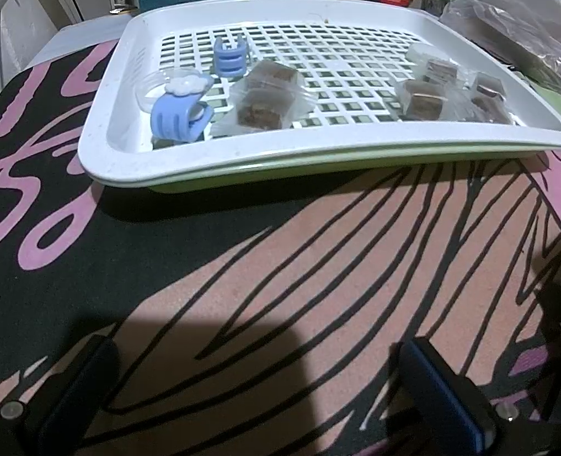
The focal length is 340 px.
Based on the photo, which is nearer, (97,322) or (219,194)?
(97,322)

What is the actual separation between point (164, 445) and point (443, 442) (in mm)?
85

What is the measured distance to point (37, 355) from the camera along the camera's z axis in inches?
3.97

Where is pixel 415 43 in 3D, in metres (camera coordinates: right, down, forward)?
(0.132, -0.177, 0.272)

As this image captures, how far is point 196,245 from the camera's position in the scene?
13.9 cm

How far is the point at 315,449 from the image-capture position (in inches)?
3.61

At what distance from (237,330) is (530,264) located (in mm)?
150

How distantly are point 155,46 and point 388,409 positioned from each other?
0.308 m

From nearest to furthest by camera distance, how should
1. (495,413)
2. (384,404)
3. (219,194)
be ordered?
(495,413) < (384,404) < (219,194)

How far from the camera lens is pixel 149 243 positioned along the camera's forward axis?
0.453 ft

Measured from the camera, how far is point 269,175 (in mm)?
149

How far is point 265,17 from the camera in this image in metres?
0.290

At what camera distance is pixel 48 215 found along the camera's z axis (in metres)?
0.144

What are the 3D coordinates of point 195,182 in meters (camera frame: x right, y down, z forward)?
(-0.036, -0.020, 0.142)

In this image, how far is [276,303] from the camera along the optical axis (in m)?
0.125

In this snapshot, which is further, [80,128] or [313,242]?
[80,128]

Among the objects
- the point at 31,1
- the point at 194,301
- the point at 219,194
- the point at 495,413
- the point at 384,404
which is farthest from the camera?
the point at 31,1

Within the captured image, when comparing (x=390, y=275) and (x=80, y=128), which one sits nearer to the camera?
(x=390, y=275)

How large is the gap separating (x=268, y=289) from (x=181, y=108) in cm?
9.1

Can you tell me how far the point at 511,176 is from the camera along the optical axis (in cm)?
18.4

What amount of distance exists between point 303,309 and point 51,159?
17.2 centimetres

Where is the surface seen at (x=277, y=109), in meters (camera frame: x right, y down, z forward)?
(-0.001, -0.056, 0.154)

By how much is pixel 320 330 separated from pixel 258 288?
0.029 meters
